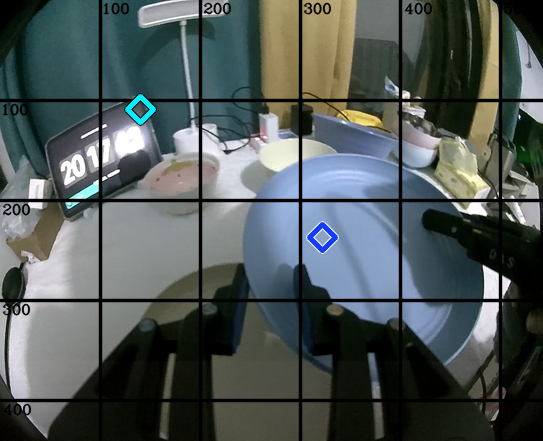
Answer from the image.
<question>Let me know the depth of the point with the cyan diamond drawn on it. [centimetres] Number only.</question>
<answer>32.0</answer>
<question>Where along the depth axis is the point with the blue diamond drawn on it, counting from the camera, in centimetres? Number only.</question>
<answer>15.0</answer>
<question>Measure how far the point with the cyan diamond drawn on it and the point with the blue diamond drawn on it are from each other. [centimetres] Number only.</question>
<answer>41.9</answer>
